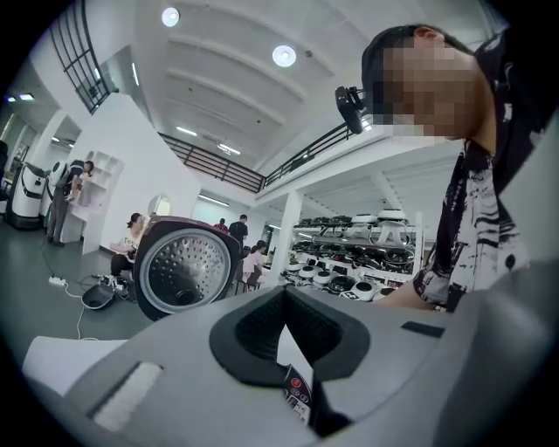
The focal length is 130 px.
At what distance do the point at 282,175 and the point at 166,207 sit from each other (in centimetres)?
329.2

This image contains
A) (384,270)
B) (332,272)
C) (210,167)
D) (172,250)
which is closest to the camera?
(172,250)

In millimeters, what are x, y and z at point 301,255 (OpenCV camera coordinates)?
(343, 539, 2054)

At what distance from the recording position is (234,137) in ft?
19.452

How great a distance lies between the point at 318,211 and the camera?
150.99 inches

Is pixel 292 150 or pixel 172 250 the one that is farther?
pixel 292 150

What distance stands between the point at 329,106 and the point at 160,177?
4.757m

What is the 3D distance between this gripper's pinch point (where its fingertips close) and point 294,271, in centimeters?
220.7

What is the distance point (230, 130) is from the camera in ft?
17.970

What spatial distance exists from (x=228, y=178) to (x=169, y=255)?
4764 mm

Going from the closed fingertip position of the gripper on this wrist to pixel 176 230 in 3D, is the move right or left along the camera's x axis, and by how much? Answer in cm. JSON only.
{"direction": "left", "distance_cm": 22.3}

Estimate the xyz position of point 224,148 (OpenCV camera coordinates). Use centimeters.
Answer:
(-310.5, -403.8, 642.7)

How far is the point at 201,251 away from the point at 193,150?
518.4 centimetres

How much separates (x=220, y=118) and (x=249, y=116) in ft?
4.566

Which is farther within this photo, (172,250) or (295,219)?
(295,219)

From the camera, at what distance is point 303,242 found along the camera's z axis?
7.853 feet

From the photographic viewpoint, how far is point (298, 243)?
243.7cm

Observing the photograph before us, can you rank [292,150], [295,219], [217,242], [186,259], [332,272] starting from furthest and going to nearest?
[292,150] > [295,219] > [332,272] > [217,242] > [186,259]

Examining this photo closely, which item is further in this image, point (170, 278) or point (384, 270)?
point (384, 270)

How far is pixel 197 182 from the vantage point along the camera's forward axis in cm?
259.2

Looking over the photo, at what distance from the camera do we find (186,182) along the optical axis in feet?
8.048

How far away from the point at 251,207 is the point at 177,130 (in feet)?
20.638

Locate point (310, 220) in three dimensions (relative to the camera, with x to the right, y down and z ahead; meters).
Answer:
(0.529, -0.023, 2.273)

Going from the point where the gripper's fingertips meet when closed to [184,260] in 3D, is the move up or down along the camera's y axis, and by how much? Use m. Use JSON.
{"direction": "down", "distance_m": 0.037}

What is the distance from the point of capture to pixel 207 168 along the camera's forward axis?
3.913 metres

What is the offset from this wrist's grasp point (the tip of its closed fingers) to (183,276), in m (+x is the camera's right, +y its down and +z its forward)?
(-0.240, 0.078, 0.153)

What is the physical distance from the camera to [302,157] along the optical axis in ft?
10.618
